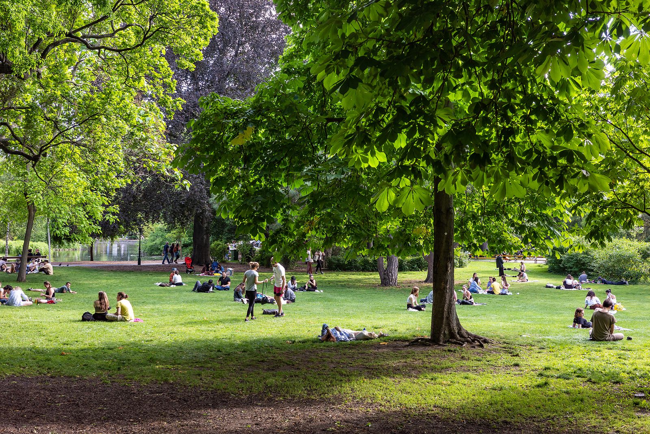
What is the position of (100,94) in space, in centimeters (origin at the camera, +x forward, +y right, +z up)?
(1227, -559, 305)

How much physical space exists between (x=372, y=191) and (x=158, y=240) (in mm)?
68554

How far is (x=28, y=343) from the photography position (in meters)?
10.2

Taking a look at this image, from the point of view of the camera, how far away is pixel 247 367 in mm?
8609

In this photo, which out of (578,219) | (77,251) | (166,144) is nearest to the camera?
(166,144)

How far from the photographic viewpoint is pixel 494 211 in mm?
10203

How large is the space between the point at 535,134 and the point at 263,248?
5.80 metres

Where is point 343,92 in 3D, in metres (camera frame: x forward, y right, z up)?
(3.54, 0.14, 0.90)

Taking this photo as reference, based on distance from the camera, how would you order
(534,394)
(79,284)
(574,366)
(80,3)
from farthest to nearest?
(79,284) > (80,3) > (574,366) > (534,394)

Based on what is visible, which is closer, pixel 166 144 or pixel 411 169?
pixel 411 169

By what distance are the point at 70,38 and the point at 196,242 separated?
84.4 ft

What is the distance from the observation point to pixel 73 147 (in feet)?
46.6

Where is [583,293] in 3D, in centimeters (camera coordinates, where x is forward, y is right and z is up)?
(2362, 1242, -368)

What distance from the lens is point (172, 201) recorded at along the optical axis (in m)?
29.0

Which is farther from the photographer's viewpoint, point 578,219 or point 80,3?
point 578,219

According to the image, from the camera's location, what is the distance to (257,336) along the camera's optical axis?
38.5 ft

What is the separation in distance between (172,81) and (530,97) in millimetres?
11562

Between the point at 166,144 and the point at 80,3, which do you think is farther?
the point at 166,144

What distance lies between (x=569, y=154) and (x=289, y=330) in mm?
9885

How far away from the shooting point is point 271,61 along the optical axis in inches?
1200

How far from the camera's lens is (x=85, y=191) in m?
15.6

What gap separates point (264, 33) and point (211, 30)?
18.7 meters

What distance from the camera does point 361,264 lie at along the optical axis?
34.6 meters
